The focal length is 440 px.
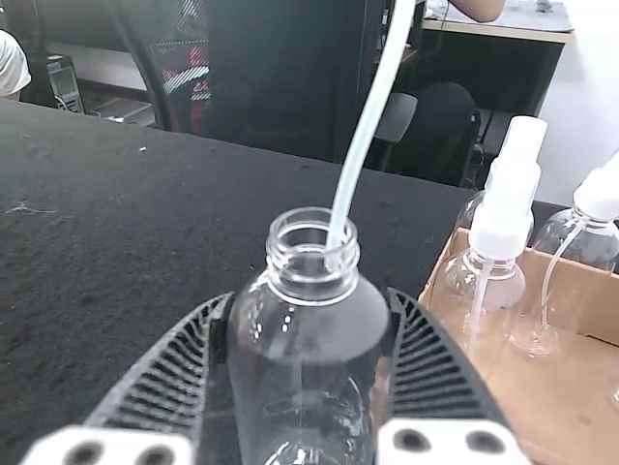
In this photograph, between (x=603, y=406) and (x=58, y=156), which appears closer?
(x=603, y=406)

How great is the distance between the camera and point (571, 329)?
0.27 m

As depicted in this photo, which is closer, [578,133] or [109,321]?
[109,321]

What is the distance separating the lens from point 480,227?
0.18 m

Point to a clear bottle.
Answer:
(310,339)

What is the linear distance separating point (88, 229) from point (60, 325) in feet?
0.35

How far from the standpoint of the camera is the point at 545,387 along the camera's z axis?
25.5cm

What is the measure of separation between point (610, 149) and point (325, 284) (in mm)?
1693

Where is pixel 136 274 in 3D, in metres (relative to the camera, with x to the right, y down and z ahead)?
(-0.123, 0.034, 0.324)

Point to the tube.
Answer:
[364, 135]

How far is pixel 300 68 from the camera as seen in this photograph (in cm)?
74.7

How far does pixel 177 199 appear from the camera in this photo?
0.41 m

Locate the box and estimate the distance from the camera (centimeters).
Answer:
[551, 397], 24.9 centimeters

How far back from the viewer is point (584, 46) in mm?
1392

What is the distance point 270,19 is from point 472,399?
2.407 ft

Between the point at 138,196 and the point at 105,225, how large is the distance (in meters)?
0.05

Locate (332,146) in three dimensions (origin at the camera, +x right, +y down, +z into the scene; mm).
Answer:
(53, -150, 808)

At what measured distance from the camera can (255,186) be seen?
42.4cm

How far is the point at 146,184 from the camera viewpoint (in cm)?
42.4
